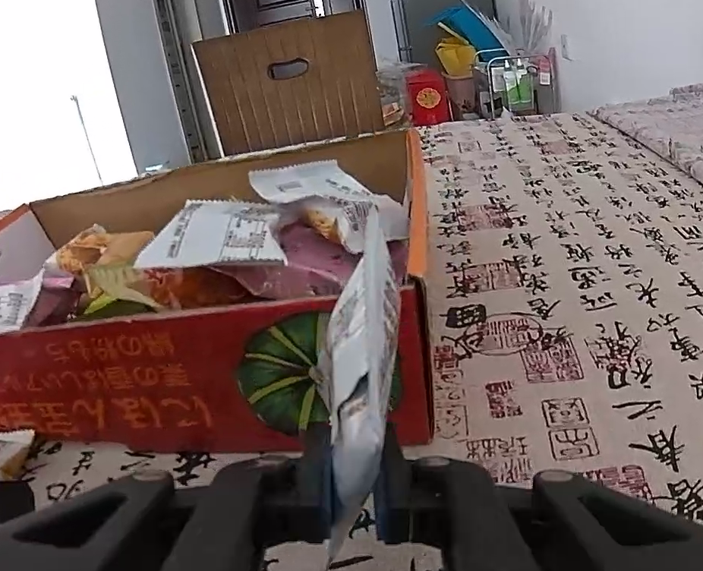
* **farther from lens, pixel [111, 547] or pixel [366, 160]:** Pixel [366, 160].
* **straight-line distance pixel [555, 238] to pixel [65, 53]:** 2.886 m.
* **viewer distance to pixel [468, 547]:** 0.066 m.
